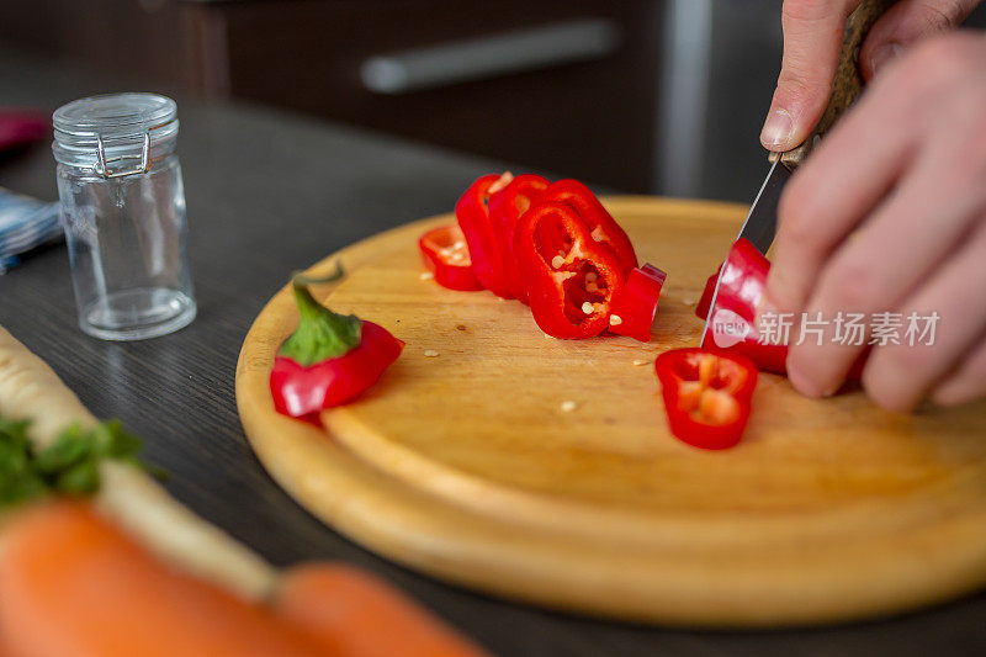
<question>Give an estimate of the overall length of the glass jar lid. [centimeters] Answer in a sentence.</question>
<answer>It comes to about 4.5 centimetres.</answer>
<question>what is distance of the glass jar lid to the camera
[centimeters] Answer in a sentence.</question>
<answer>That's 51.4 centimetres.</answer>
